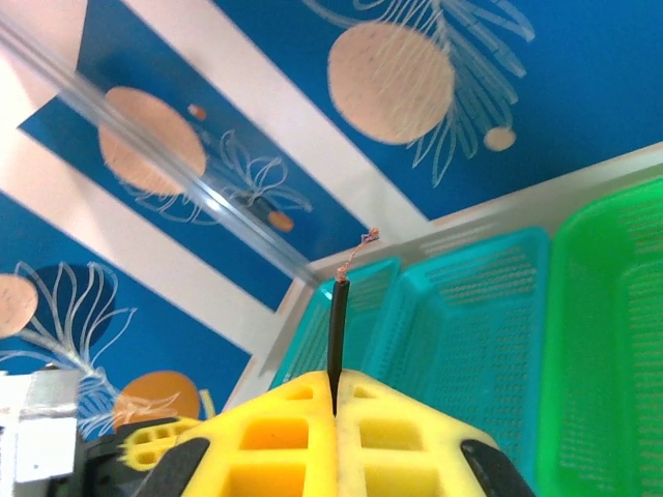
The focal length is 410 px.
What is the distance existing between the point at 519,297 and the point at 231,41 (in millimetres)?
556

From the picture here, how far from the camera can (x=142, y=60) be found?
0.676 metres

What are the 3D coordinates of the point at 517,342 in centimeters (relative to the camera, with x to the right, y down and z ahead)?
(26.0, 13.0, 56.1)

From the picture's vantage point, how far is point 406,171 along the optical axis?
0.626 metres

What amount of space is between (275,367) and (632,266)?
698 millimetres

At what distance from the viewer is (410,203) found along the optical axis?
2.230 ft

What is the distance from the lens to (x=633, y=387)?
1.385ft

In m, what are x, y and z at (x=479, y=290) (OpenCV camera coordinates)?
(0.235, 0.066, 0.639)

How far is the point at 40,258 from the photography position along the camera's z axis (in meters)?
0.708

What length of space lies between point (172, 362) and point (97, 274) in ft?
0.718

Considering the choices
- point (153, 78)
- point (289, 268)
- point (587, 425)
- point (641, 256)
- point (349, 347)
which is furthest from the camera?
point (289, 268)

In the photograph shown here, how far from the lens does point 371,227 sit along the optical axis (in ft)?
2.551

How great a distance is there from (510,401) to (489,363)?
67 mm

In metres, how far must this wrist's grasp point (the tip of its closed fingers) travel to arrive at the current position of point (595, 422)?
0.424

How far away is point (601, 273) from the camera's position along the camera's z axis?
1.655 ft

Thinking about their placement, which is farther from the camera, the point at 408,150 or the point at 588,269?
the point at 408,150

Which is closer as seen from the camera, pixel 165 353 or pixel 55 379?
pixel 55 379

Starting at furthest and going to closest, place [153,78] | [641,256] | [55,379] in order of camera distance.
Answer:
[153,78] > [641,256] > [55,379]

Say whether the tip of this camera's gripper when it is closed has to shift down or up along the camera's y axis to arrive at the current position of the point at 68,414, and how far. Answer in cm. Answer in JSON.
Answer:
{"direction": "down", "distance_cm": 5.0}

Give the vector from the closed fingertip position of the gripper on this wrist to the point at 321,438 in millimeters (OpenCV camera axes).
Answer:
(-3, -3, -29)

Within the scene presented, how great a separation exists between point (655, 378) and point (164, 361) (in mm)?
760

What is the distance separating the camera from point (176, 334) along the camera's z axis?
31.99 inches

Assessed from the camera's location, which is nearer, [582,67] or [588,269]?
[582,67]

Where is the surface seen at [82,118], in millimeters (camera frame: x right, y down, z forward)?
(-485, -256, 792)

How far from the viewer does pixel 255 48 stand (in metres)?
0.563

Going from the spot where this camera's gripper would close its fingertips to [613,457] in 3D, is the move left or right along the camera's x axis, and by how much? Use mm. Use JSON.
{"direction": "right", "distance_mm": 273}

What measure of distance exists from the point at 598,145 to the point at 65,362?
0.862 metres
